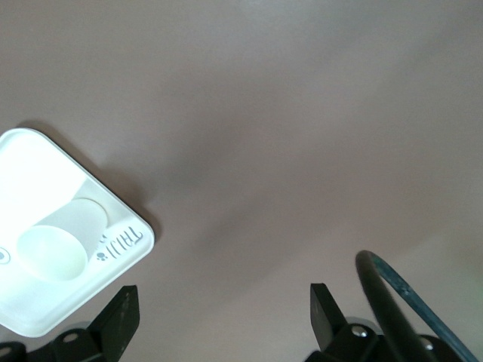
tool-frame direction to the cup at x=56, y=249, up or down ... down
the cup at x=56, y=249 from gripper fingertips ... 10.0 in
